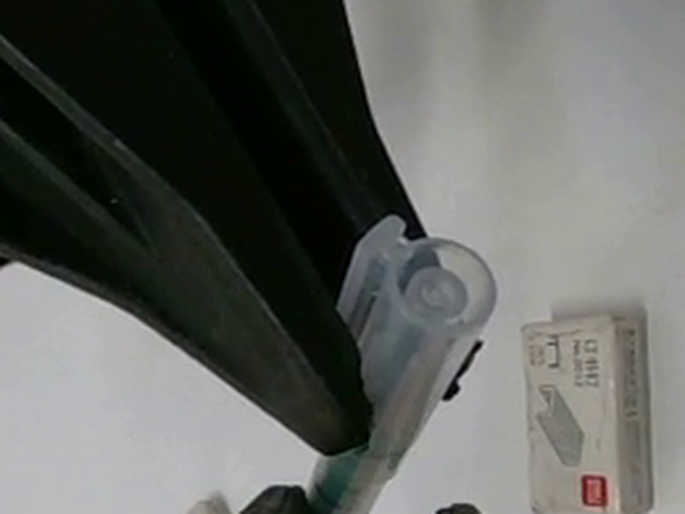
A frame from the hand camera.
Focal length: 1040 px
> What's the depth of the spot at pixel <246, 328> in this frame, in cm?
11.7 cm
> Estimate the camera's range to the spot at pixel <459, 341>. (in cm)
10.7 cm
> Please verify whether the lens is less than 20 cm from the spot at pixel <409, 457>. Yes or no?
no
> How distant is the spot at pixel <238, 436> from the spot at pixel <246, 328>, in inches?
11.4 in
